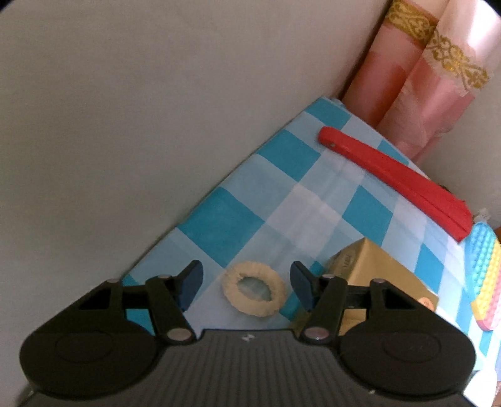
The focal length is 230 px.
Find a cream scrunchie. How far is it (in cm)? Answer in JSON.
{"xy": [261, 271], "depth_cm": 16.9}
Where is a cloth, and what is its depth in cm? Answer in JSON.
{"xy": [296, 201], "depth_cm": 22.1}
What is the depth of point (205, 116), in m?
0.126
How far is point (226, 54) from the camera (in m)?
0.099
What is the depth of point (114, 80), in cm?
6.1
